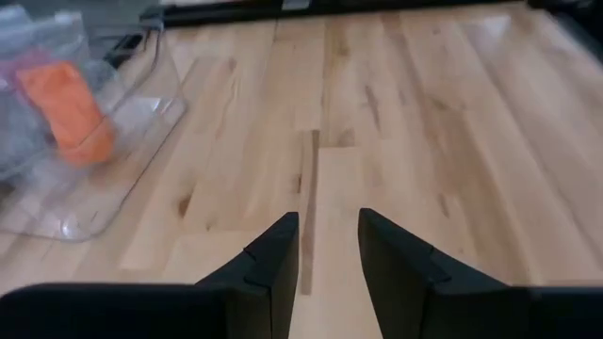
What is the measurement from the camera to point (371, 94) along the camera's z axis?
1.350 ft

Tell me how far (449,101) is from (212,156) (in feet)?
0.996

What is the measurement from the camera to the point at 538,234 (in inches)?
10.18

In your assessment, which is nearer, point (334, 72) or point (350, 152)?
point (350, 152)

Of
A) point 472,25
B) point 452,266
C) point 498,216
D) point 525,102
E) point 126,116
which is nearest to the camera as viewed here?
point 452,266

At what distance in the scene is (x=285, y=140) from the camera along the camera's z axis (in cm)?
36.9

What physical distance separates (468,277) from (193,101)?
1.471ft

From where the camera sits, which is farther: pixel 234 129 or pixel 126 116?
pixel 126 116

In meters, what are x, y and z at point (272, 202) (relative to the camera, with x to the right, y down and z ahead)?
(-0.032, 0.031, 0.311)

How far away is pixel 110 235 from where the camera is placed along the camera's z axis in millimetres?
304

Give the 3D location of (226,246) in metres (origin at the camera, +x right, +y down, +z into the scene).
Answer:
(-0.072, 0.068, 0.283)

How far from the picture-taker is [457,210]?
11.13 inches

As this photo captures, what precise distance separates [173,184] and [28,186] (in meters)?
0.181

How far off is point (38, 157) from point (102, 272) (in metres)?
0.190

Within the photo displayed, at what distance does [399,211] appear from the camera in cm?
28.8

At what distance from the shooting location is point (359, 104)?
1.313ft

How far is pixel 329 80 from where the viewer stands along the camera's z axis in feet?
1.456

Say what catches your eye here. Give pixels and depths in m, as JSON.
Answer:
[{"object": "container", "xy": [132, 179], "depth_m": 0.352}, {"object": "bandage", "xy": [76, 112], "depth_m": 0.343}]
